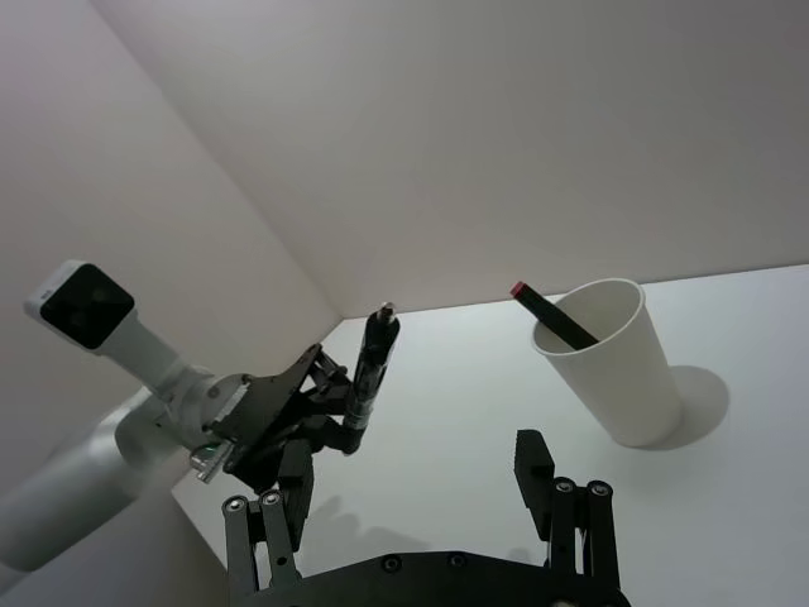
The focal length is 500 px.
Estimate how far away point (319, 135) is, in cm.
72.3
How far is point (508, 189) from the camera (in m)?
0.590
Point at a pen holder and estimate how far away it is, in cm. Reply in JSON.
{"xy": [620, 376], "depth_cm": 34.3}
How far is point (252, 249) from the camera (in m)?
0.965
